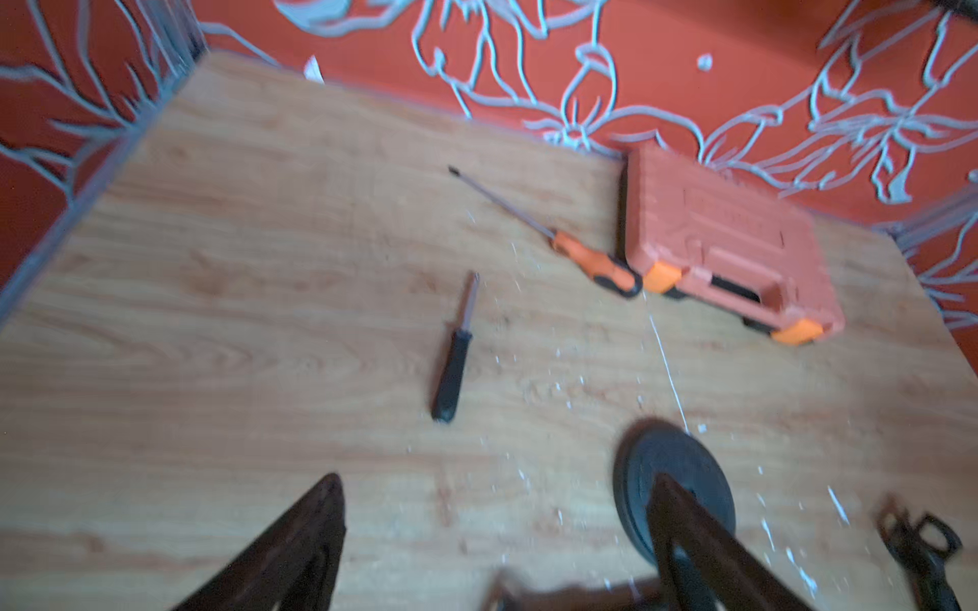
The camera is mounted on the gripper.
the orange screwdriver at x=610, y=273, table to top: 3.4 centimeters
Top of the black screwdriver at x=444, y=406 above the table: 1.8 centimeters
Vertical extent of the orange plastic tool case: 5.9 centimeters
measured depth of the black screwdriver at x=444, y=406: 27.9 centimeters
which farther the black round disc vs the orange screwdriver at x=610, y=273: the orange screwdriver
